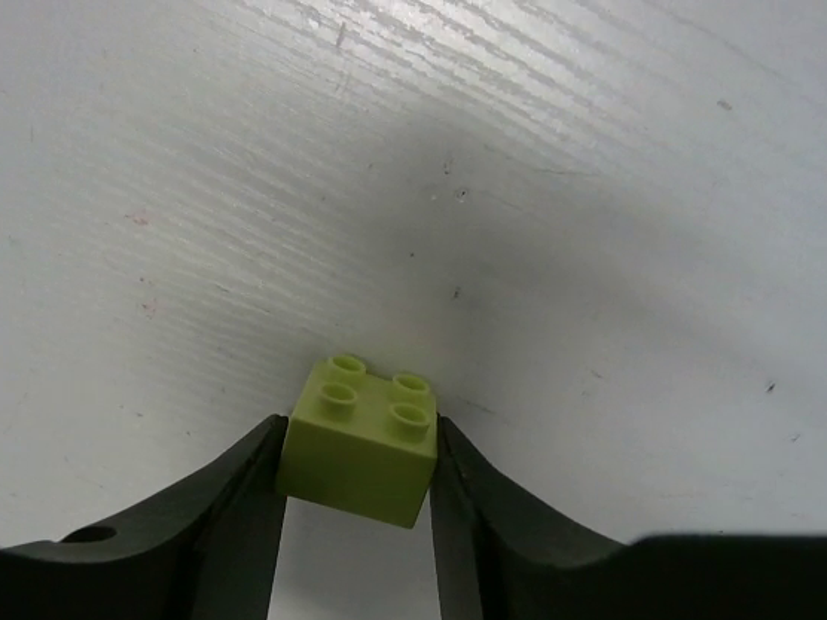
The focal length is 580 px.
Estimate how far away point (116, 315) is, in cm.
14.8
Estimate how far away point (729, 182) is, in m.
0.127
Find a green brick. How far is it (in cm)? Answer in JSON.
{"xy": [359, 454], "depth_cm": 12.5}
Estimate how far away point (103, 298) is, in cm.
14.7
